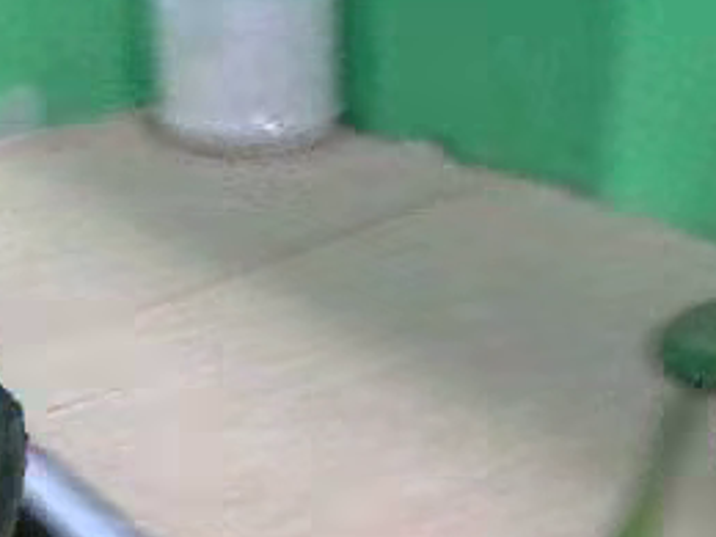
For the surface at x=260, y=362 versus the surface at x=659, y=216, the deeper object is the surface at x=659, y=216.
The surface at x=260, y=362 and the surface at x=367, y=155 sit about 25cm from each other.
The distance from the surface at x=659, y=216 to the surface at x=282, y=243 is 19cm.
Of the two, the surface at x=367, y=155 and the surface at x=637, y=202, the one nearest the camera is the surface at x=637, y=202.
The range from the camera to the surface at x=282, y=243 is 54cm.
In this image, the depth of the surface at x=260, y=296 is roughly 49cm.
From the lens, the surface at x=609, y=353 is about 44cm away.
